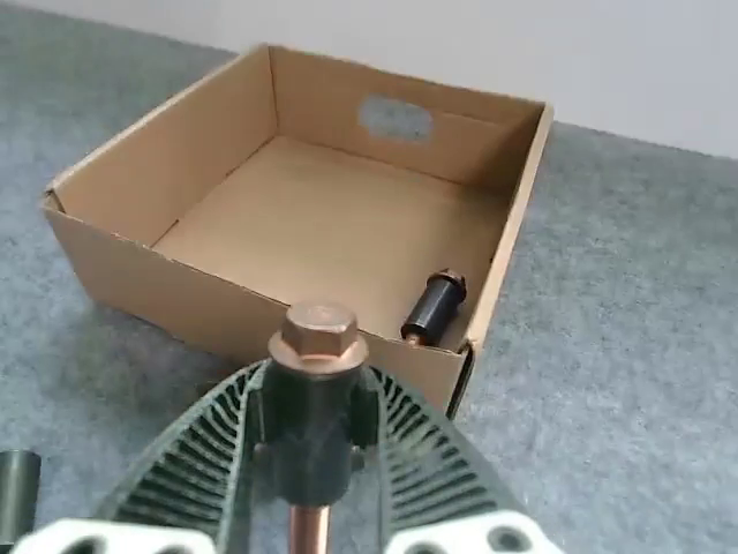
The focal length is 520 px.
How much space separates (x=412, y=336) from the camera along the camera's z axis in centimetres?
24.8

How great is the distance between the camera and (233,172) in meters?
0.343

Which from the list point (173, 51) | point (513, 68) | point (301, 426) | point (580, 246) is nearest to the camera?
point (301, 426)

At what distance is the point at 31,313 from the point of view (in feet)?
0.886

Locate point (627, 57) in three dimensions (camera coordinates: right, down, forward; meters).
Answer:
(0.184, -0.146, 0.362)

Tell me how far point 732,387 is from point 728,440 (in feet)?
0.106

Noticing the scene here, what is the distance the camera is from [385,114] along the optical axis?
41.7cm

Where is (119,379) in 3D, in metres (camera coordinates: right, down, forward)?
(-0.110, 0.050, 0.241)

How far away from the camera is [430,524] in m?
0.077

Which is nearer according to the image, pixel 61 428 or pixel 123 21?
pixel 61 428

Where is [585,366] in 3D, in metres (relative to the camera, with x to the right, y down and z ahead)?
(0.108, 0.046, 0.252)

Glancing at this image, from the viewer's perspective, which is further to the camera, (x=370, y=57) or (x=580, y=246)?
(x=370, y=57)

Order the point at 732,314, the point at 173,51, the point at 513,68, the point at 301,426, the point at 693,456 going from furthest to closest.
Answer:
the point at 173,51 → the point at 513,68 → the point at 732,314 → the point at 693,456 → the point at 301,426

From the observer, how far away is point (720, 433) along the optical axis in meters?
0.228

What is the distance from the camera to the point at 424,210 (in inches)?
12.99

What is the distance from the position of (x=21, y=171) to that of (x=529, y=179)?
30.9 cm

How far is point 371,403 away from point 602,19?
34.6cm

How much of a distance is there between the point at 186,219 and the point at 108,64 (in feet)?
0.781

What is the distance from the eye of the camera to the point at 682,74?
359mm

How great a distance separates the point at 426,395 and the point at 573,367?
94mm

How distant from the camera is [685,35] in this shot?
13.34 inches

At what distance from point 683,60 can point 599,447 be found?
0.909 feet

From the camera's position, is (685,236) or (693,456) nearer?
(693,456)
